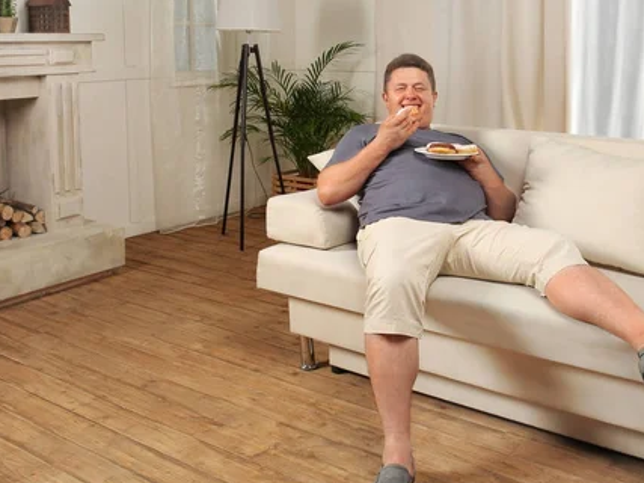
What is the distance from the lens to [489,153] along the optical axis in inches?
126

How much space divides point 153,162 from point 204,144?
35 cm

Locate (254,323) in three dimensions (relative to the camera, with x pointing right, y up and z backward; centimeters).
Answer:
(-26, -32, -365)

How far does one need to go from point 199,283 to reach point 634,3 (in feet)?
7.81

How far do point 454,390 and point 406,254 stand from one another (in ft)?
1.69

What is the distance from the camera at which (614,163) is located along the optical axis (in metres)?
2.81

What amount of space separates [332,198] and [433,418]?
0.75m

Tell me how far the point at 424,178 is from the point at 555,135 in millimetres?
643

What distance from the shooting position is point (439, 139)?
3.04 m

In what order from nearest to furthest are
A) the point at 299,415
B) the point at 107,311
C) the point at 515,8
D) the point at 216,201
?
the point at 299,415, the point at 107,311, the point at 515,8, the point at 216,201

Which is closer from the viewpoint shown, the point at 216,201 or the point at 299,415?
the point at 299,415

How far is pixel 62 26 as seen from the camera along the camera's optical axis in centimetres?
420

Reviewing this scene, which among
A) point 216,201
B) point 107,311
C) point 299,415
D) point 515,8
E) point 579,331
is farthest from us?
point 216,201

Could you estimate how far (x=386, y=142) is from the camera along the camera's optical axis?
112 inches

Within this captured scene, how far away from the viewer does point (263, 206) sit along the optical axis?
5.89m

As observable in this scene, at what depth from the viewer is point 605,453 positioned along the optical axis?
249cm

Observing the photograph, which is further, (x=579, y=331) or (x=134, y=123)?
(x=134, y=123)

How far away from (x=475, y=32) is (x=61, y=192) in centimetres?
223

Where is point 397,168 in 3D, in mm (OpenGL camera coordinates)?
(233, 226, -2882)

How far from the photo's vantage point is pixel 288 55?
5801 millimetres

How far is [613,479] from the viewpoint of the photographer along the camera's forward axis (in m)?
2.35

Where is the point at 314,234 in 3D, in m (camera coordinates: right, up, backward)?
(-0.02, 0.02, -2.99)

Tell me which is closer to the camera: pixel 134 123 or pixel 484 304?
pixel 484 304
